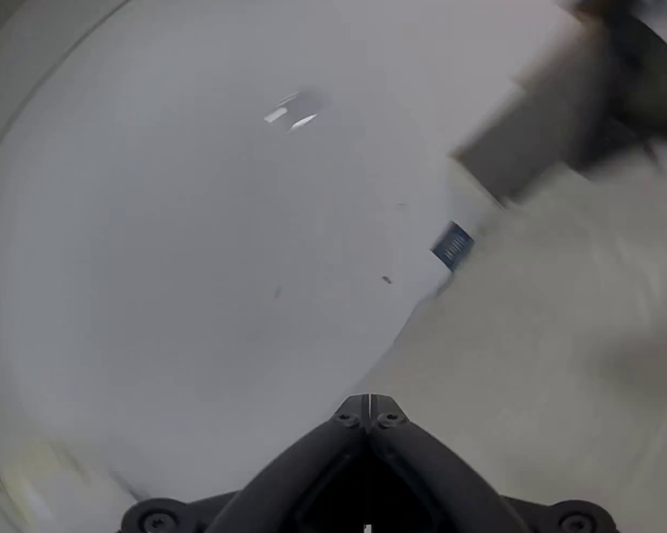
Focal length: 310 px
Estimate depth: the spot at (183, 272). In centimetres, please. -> 116.0 centimetres.
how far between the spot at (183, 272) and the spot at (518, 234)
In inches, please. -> 48.4 inches.
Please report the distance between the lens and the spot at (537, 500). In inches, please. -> 9.7 inches.
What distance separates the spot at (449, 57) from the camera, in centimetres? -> 134.1 centimetres.
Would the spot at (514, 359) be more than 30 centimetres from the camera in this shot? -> Yes.
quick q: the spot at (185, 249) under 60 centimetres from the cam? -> No.
